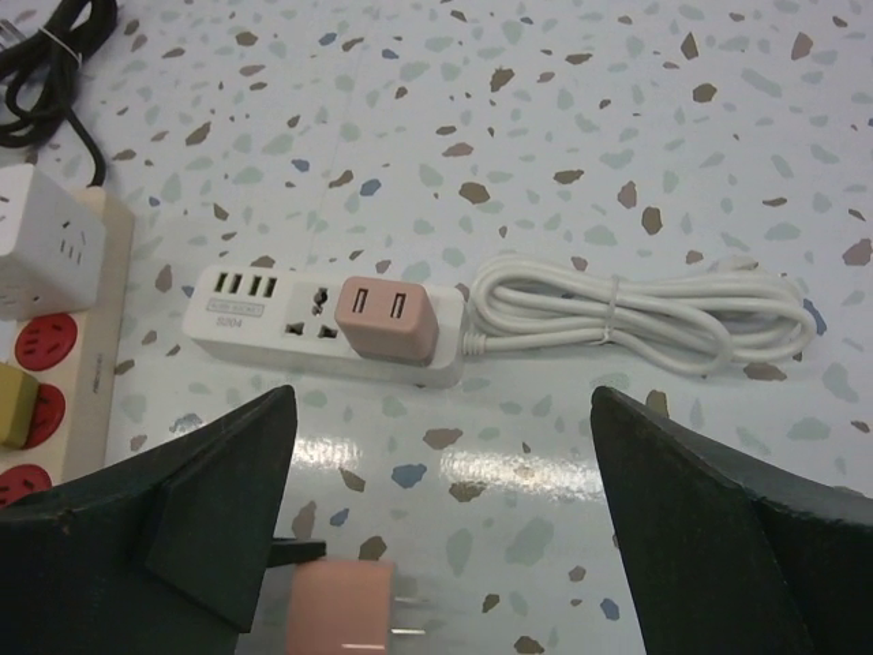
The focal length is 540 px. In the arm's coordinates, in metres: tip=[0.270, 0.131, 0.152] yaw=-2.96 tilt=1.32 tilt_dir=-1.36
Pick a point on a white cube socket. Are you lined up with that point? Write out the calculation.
White cube socket: at (52, 238)
Spot straight below the gripper: (477, 487)
Offset right in the image: about -0.220 m
Offset up in the image: about 0.121 m
Image right, in the arm's axes = (cos(yaw), sin(yaw)) = (cos(-2.96), sin(-2.96)) = (-0.984, -0.181)
Image up, in the arm's axes = (-sin(yaw), cos(yaw)) = (0.181, -0.984)
Move = offset right * image right + offset up * image up = -0.220 * (-0.984, -0.181) + 0.121 * (0.181, -0.984) = (0.238, -0.079) m
Target = tip + move = (0.270, 0.131) + (0.238, -0.079) = (0.508, 0.052) m
Length of the move = sqrt(0.238^2 + (-0.079)^2) = 0.251 m
Lined up (within 0.02 m)? 0.251 >= 0.02, so no
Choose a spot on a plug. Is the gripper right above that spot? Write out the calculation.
Plug: at (386, 317)
Spot straight below the gripper: (477, 487)
Offset right in the image: about -0.034 m
Offset up in the image: about 0.061 m
Image right, in the arm's axes = (cos(yaw), sin(yaw)) = (cos(-2.96), sin(-2.96)) = (-0.984, -0.181)
Image up, in the arm's axes = (-sin(yaw), cos(yaw)) = (0.181, -0.984)
Move = offset right * image right + offset up * image up = -0.034 * (-0.984, -0.181) + 0.061 * (0.181, -0.984) = (0.044, -0.054) m
Target = tip + move = (0.270, 0.131) + (0.044, -0.054) = (0.314, 0.077) m
Length of the move = sqrt(0.044^2 + (-0.054)^2) = 0.070 m
Lined up (within 0.02 m)? 0.070 >= 0.02, so no
